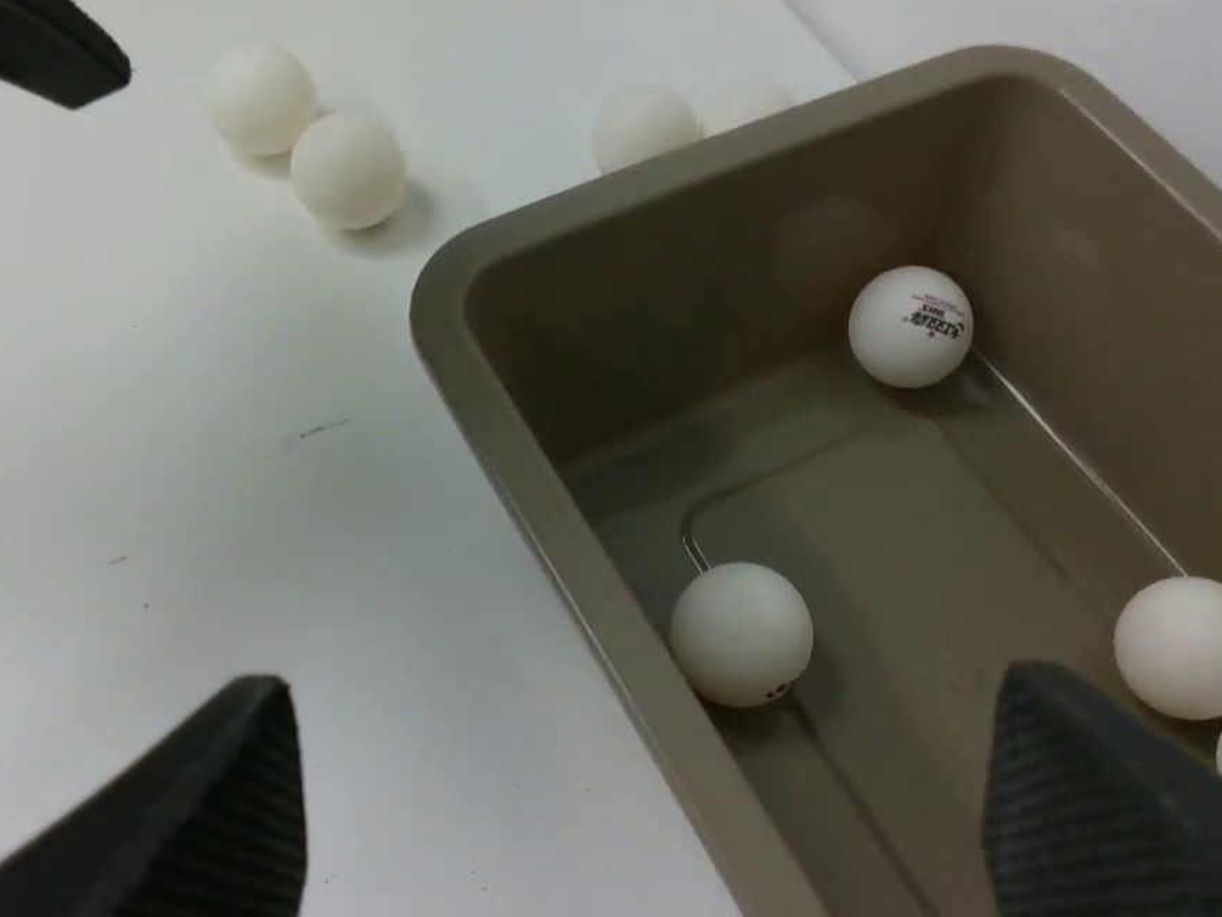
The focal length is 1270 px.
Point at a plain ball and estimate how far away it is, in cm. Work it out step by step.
Pixel: (739, 626)
Opposite edges: (710, 571), (774, 699)
Apparent span = sqrt((774 - 710)^2 + (699 - 571)^2) = 143 px
Actual span ≈ 4.1 cm
Distance from the camera = focal length * actual span / apparent span = 1270 * 4.1 / 143 = 36.4 cm
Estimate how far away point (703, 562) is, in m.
0.411
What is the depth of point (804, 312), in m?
0.444
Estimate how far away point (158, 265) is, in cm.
48.9
